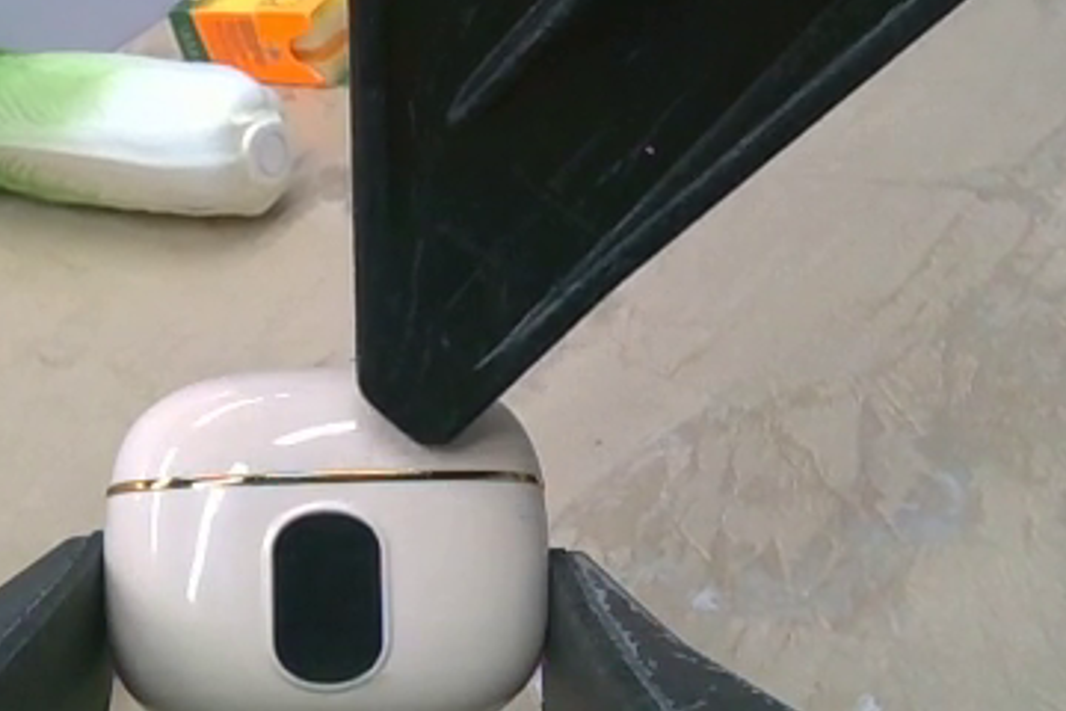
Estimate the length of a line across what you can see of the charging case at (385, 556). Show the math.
True size ~ 5.1 cm
Edges: (105, 556), (546, 556)
Size in pixels = 546 - 105 = 441 px
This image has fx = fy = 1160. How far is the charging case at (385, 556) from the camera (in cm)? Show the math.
Distance from the camera = focal length * true size / size in pixels = 1160 * 5.1 / 441 = 13.4 cm
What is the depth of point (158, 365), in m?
0.49
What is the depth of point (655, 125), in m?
0.11
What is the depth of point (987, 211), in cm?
43.1
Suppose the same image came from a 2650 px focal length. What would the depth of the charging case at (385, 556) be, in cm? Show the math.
Distance from the camera = focal length * true size / size in pixels = 2650 * 5.1 / 441 = 30.6 cm
